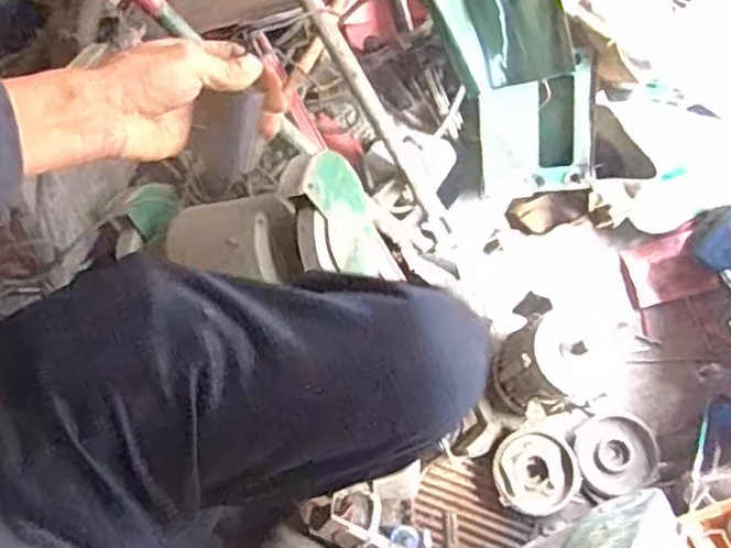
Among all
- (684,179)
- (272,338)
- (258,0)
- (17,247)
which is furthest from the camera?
(684,179)

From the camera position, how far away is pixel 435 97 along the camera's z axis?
1170 mm

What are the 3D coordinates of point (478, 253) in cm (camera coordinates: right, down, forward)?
(23.0, -4.2, 147.8)

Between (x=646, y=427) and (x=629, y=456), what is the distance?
66 mm

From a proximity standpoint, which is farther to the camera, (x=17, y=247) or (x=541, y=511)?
(x=541, y=511)

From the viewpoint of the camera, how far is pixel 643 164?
1.296 metres

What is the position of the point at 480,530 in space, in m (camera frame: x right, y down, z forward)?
(0.222, 0.497, 1.400)

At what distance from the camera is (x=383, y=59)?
1.170 meters

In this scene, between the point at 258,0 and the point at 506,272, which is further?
the point at 506,272

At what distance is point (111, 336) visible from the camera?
44.7 cm

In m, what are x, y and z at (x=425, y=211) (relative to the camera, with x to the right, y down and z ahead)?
(0.105, -0.109, 1.264)

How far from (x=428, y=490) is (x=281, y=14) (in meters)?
0.924

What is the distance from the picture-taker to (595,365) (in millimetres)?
1184

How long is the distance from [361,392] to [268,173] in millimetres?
754

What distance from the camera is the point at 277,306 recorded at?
1.552 ft

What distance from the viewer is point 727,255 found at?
135.2cm

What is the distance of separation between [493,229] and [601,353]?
361 millimetres

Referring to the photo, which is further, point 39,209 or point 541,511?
point 541,511

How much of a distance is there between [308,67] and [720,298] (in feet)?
3.054

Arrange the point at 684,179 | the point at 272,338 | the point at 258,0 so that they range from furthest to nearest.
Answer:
the point at 684,179 > the point at 258,0 > the point at 272,338

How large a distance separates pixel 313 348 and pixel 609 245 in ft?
3.936

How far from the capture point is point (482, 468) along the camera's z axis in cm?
140.1

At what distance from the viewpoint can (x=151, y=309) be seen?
0.450 metres
